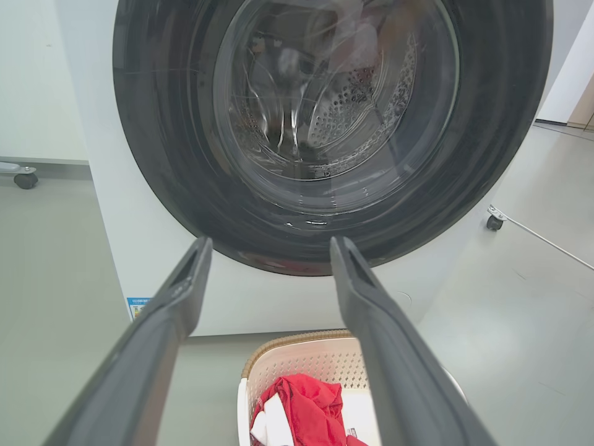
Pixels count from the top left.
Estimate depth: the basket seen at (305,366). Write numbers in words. forty-nine centimetres
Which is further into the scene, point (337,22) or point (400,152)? point (400,152)
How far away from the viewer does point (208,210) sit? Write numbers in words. forty-one centimetres
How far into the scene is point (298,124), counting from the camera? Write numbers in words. forty-three centimetres
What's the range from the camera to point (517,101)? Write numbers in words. forty centimetres
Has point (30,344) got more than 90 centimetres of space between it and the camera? no
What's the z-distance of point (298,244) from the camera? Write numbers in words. forty-six centimetres
